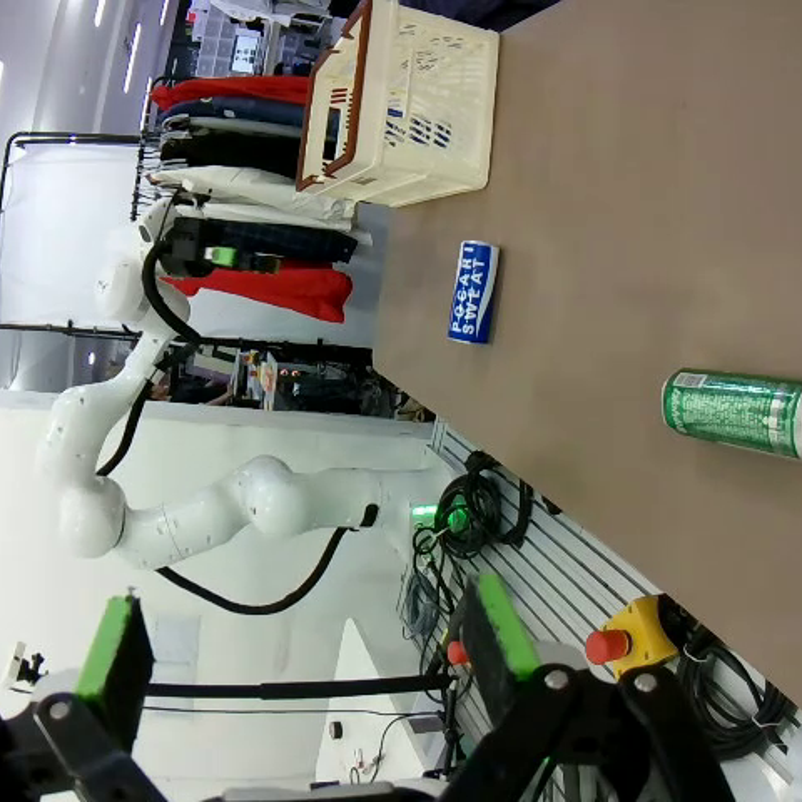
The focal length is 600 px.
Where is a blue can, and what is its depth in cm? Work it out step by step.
Position in the image: (477, 268)
Endpoints: (467, 341), (479, 243)
Apparent size = √((479 − 467)² + (341 − 243)²) = 99 px
Physical size ≈ 12.8 cm
Depth = focal length × physical size / apparent size = 600 × 12.8 / 99 = 77.6 cm
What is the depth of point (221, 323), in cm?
273.9
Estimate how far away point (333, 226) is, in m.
2.03
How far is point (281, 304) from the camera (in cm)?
227.1
